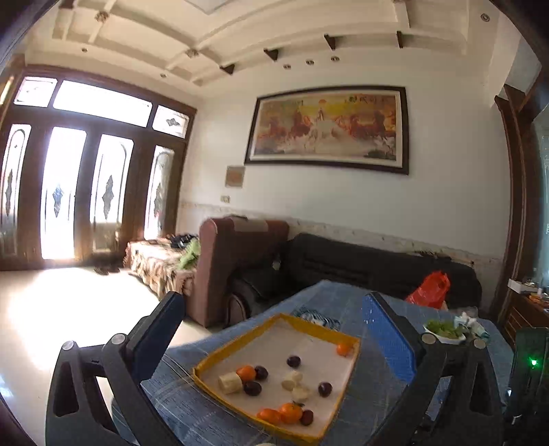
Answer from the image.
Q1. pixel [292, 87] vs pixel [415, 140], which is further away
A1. Pixel [292, 87]

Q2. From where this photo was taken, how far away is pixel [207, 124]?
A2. 3.00 meters

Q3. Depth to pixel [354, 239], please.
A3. 1.91 meters

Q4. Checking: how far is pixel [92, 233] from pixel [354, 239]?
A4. 3.25 meters

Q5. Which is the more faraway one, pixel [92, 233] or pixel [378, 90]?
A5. Pixel [92, 233]

